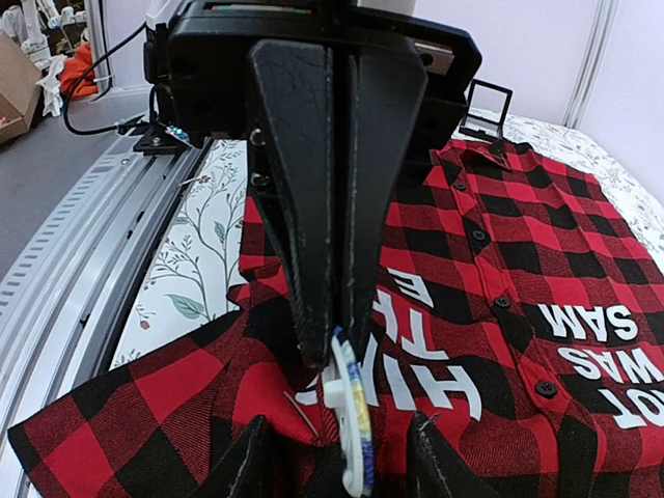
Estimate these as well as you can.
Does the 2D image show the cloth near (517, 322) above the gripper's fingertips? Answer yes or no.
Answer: Yes.
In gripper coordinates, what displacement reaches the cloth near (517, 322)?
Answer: Right: 124 mm / down: 50 mm / forward: 110 mm.
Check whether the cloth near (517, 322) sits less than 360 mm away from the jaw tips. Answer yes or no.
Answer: Yes.
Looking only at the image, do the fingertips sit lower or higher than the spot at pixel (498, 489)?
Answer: Higher.
